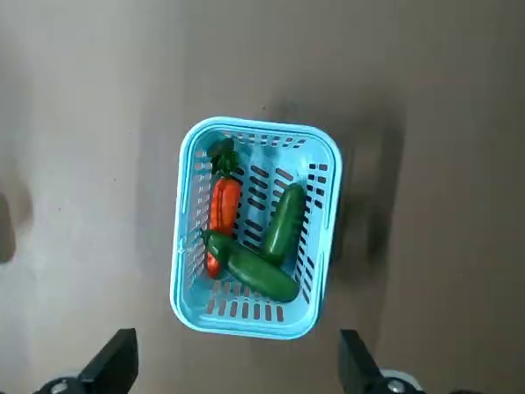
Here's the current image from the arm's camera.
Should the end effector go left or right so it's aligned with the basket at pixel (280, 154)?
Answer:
Relative to the gripper, the basket at pixel (280, 154) is on the right.
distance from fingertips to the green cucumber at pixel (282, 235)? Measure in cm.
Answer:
The Euclidean distance from the gripper fingertips to the green cucumber at pixel (282, 235) is 38.5 centimeters.
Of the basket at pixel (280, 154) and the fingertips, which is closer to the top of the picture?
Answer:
The basket at pixel (280, 154) is nearer the top of the picture than the fingertips.
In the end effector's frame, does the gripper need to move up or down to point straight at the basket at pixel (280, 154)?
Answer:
In the end effector's frame, pointing straight at the basket at pixel (280, 154) requires the gripper to move up.
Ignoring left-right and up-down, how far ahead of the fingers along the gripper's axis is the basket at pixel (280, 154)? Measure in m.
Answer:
Counting only the direction the gripper points, the basket at pixel (280, 154) is ahead of the jaw tips by 0.421 meters.
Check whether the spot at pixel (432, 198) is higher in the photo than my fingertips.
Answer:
Yes.
